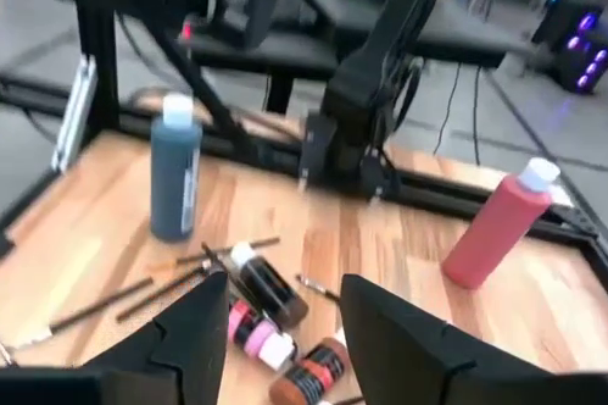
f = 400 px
[request] If I tell someone standing where the camera is to look left of the white-capped blue bottle at pixel [177, 129] to find the round white cap at pixel [539, 175], is that correct advice?
[reply] no
[request] Is the left half of the image free of the round white cap at pixel [539, 175]?
[reply] yes
[request] In standard image pixel coordinates, would the check x(the pink bottle at pixel [518, 203]) > x(the white-capped blue bottle at pixel [177, 129]) pass?
[reply] yes
[request] For the sentence 'the round white cap at pixel [539, 175] is ___ than the pink bottle at pixel [518, 203]', which word would give a wrong statement, bigger or smaller?
[reply] bigger
